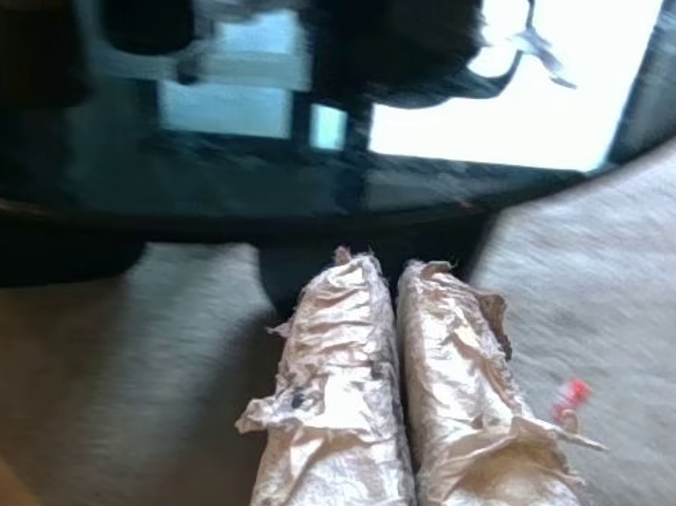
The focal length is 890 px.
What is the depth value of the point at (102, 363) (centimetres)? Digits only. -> 92.0
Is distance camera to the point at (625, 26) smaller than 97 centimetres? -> Yes.
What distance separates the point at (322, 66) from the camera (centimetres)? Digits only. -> 58.5
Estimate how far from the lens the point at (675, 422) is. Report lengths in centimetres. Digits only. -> 92.4
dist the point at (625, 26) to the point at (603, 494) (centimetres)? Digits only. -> 43.9
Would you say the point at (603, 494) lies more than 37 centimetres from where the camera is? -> Yes.
